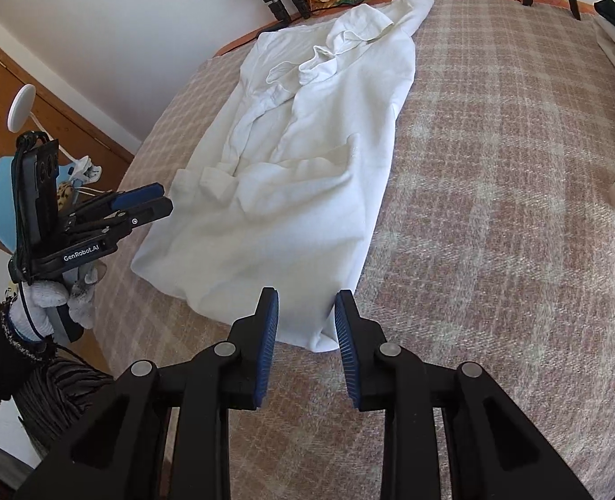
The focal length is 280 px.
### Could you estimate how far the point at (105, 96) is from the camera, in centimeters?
about 95.0 centimeters

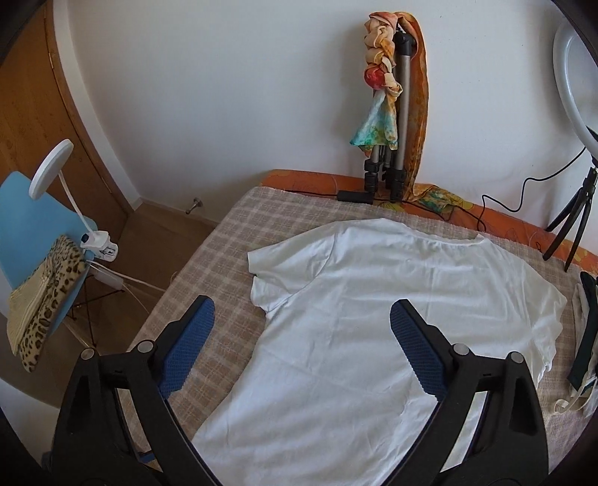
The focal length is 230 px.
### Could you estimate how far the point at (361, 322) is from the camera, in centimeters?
about 26.4 centimeters

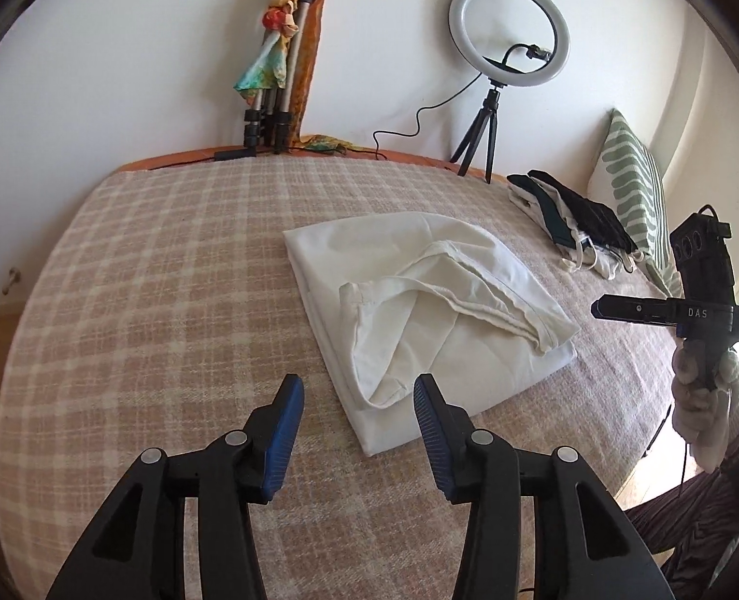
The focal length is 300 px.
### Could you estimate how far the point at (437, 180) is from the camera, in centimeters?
about 47.6 centimeters

